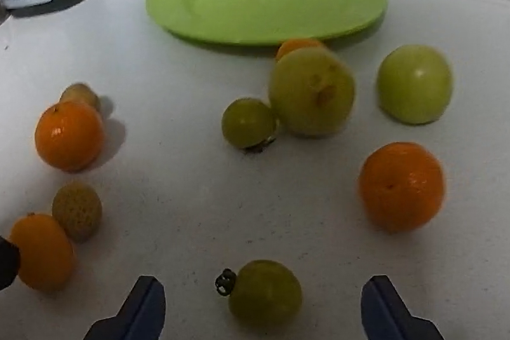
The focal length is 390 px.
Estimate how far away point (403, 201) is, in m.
0.162
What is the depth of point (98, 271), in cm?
17.2
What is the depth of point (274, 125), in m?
0.211
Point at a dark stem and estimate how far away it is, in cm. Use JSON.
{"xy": [227, 283], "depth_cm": 14.8}
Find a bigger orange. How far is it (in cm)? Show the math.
Pixel: (402, 186)
Edge pixels: (387, 144), (417, 227)
Size in the image = sqrt((417 - 387)**2 + (227 - 144)**2) = 88 px
Real size ~ 4.0 cm
Distance from the camera = focal length * real size / size in the image = 390 * 4.0 / 88 = 17.7 cm
